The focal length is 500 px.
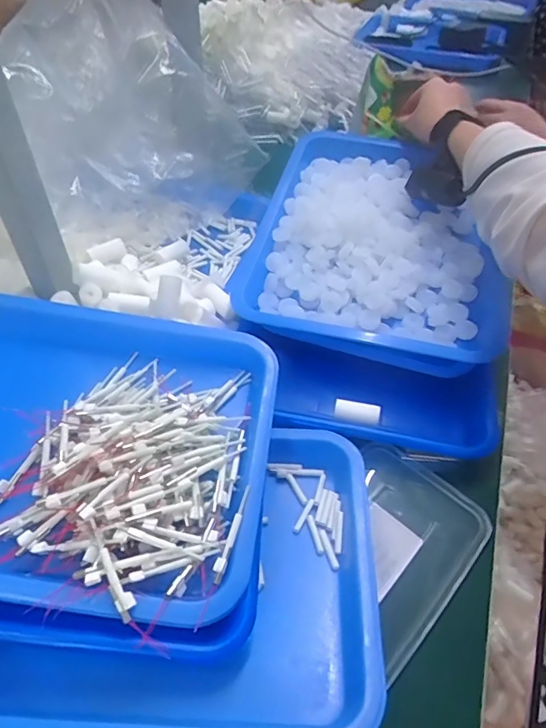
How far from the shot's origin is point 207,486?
0.356m

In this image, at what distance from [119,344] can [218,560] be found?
20.6 centimetres

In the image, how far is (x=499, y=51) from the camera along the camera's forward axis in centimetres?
115.0

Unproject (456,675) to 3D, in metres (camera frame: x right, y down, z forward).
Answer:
(0.126, 0.214, 0.343)

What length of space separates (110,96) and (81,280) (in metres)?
0.237

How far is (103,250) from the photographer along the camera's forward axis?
22.14 inches

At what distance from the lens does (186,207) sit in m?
0.663

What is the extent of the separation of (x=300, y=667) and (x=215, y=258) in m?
0.453

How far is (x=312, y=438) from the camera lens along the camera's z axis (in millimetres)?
414

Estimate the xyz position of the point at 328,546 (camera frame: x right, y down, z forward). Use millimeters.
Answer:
(41, 134, 367)

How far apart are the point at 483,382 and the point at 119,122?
505 millimetres

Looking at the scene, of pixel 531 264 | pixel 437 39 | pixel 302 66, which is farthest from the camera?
pixel 437 39

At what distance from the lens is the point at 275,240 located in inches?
21.52

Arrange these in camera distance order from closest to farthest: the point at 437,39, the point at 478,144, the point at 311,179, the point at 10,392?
the point at 10,392, the point at 478,144, the point at 311,179, the point at 437,39

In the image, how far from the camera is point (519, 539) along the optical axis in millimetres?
1010

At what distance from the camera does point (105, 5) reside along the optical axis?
498mm

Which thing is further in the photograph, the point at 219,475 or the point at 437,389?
the point at 437,389

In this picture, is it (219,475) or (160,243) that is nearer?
(219,475)

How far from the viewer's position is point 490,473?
40.6 centimetres

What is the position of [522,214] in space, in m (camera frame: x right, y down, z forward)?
(0.185, -0.111, 0.371)

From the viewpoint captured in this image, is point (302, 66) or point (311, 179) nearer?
point (311, 179)

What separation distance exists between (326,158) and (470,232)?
205 millimetres

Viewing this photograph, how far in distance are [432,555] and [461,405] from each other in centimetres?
13.8
